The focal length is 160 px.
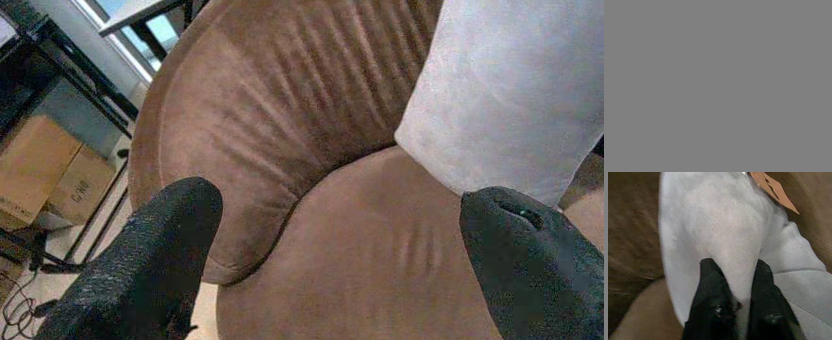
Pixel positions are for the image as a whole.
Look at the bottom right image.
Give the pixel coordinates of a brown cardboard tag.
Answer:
[770,186]

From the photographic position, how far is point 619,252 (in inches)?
16.63

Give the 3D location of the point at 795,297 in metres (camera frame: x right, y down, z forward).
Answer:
(0.045, 0.025, 0.096)

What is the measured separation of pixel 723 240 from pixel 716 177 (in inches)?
2.39

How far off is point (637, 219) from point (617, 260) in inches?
5.78

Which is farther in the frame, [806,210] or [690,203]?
[806,210]

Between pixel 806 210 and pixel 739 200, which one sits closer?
pixel 739 200

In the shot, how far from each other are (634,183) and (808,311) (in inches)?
15.05

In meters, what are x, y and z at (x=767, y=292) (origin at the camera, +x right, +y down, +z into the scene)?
(0.018, 0.014, 0.059)

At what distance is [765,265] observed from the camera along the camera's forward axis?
0.069 m

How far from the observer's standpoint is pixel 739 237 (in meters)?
0.073

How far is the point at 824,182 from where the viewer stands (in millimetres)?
218

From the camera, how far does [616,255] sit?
427 mm

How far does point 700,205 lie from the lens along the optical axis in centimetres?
9.7

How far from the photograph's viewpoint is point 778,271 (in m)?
0.110

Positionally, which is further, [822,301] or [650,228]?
[650,228]

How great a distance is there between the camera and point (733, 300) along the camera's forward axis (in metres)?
0.062
